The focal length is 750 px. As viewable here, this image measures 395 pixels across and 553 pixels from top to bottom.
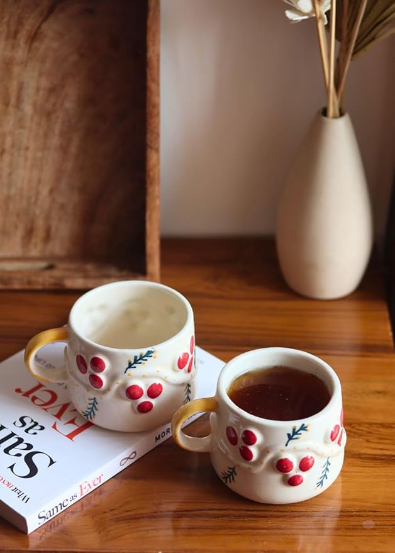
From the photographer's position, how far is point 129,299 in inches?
27.1

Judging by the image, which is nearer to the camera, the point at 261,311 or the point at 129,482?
the point at 129,482

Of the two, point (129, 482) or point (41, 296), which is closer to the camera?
point (129, 482)

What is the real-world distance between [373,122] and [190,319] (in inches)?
15.5

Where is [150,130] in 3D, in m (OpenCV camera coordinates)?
(-0.05, -0.15, 0.75)

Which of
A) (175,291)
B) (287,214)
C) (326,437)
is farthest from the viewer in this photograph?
(287,214)

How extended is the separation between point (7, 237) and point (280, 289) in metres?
0.32

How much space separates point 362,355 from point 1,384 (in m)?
0.35

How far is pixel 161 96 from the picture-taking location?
865mm

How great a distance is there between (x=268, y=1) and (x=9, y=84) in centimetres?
29

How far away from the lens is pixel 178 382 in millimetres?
609

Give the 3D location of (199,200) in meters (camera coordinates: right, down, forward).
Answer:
(0.00, -0.09, 0.93)

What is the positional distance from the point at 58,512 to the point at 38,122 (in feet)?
1.39

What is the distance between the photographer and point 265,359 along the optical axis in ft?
1.99

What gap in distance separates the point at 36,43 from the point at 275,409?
0.46m

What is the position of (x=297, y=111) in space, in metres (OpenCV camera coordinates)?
(0.12, -0.19, 0.87)

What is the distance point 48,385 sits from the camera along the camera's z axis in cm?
68

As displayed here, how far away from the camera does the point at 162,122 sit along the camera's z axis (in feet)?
2.89

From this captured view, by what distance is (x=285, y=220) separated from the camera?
2.59 feet

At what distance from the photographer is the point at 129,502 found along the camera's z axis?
58 cm

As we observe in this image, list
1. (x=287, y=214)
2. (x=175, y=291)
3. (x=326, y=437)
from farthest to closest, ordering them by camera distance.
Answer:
1. (x=287, y=214)
2. (x=175, y=291)
3. (x=326, y=437)

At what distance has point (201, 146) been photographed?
0.89 metres

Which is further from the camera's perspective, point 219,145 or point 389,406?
point 219,145
